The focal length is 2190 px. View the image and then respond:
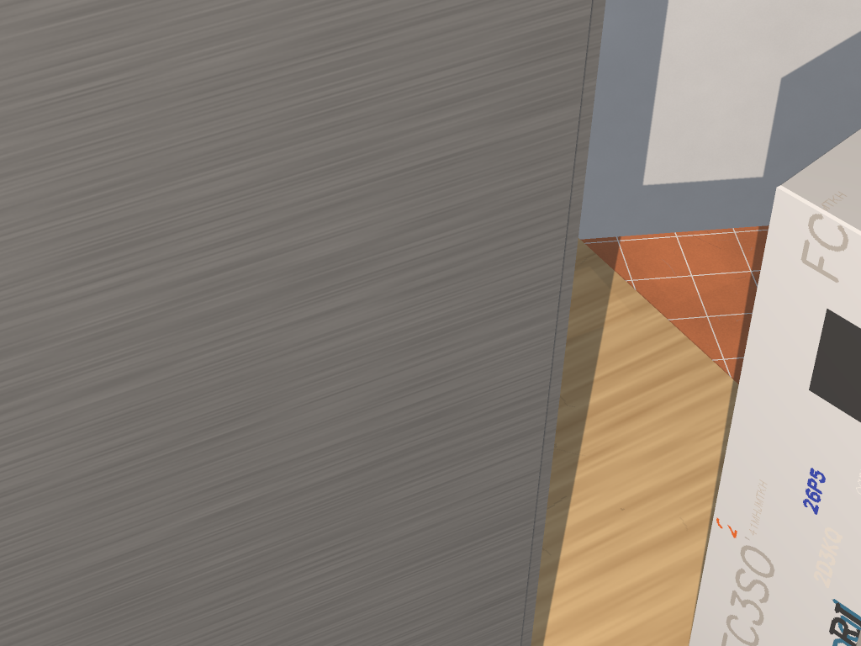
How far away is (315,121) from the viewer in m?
0.483

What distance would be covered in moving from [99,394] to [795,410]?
0.838 feet

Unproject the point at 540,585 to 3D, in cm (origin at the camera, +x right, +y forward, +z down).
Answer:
(4.0, 79.9, 9.5)

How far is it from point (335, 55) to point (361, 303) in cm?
7.5

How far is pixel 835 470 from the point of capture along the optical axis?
0.674 metres

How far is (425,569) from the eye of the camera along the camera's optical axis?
1.995 ft

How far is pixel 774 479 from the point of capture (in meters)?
0.697

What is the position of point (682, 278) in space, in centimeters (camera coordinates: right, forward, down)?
(10.7, 93.2, -1.9)

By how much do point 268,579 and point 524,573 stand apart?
3.58 inches

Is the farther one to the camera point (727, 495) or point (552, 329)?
point (727, 495)

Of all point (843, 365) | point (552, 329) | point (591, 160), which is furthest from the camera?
point (591, 160)

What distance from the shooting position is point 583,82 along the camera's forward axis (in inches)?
20.62

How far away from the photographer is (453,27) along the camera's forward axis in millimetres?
486

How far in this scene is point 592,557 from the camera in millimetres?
810

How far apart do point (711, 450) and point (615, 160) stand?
38.3cm

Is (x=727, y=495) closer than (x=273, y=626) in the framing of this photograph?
No

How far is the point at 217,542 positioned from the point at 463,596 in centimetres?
9.7

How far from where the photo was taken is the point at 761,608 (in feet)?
2.405

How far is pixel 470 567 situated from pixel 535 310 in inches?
3.65

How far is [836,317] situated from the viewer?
0.642 m

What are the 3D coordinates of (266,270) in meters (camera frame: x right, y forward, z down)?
(-0.038, 0.504, -0.012)

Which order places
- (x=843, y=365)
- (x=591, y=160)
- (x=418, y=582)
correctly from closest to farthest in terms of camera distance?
1. (x=418, y=582)
2. (x=843, y=365)
3. (x=591, y=160)

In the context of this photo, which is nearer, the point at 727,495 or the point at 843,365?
the point at 843,365
